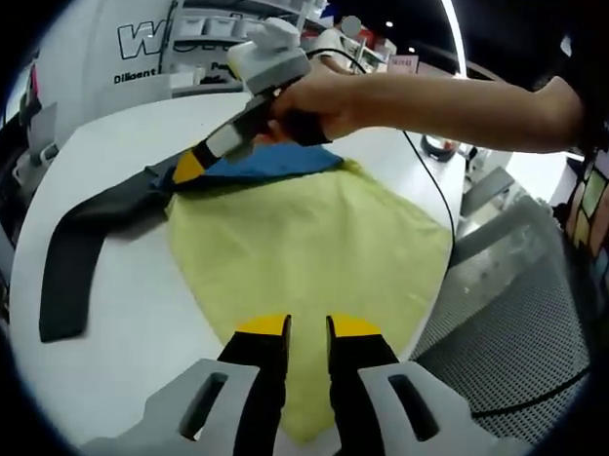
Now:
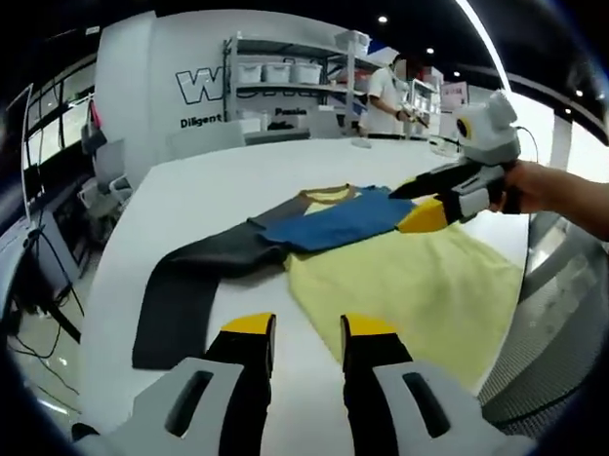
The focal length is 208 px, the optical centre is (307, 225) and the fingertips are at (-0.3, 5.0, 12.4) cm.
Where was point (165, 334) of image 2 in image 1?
[62, 300]
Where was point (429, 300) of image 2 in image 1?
[340, 260]
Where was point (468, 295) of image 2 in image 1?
[388, 257]
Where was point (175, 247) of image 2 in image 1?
[76, 203]
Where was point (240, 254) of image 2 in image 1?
[122, 204]
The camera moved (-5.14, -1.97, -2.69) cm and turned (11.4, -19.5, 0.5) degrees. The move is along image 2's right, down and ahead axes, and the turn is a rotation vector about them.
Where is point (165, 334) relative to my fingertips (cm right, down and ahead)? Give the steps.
In image 1: (62, 300)
Lens distortion: too large to triangulate
Depth by eye ~ 15.4 cm
Right of the camera ~ -14.6 cm
Down from the camera ~ 11.3 cm
From the fingertips = (right, down, depth) - fingertips = (-14.6, 11.3, 15.4) - (-0.3, 5.0, 12.4) = (-14.3, 6.3, 3.0) cm
Would the fingertips close on that exact spot? no
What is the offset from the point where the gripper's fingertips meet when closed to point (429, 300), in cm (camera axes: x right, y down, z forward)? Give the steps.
In image 1: (340, 260)
Lens distortion: too large to triangulate
Depth by eye ~ 20.3 cm
Right of the camera ~ 14.5 cm
Down from the camera ~ 9.0 cm
From the fingertips = (right, down, depth) - fingertips = (14.5, 9.0, 20.3) - (-0.3, 5.0, 12.4) = (14.8, 4.0, 7.9) cm
Would the fingertips close on that exact spot? no
